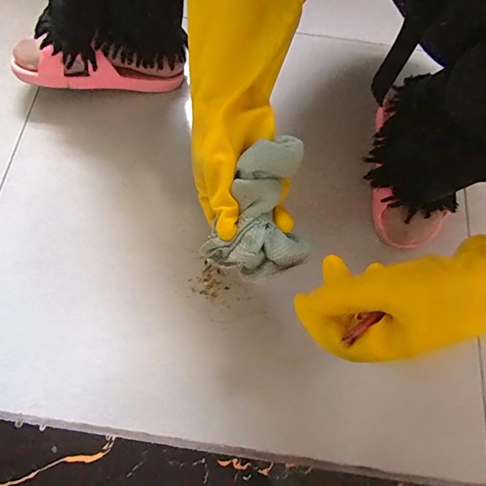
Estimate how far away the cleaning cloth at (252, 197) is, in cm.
33.1
